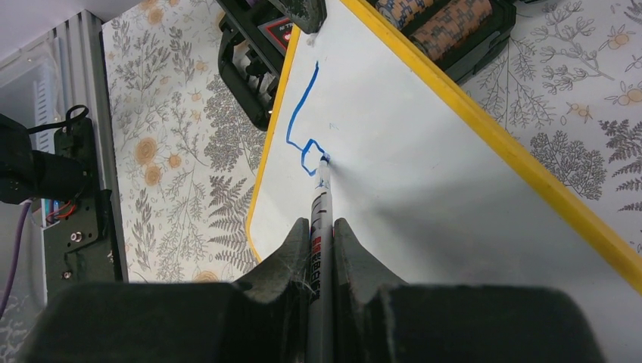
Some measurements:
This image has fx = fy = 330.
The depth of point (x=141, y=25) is 0.513 metres.
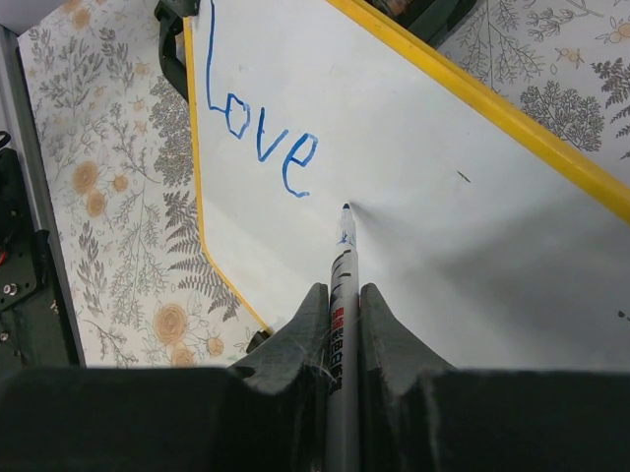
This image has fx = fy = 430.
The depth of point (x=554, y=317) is 0.136 metres.
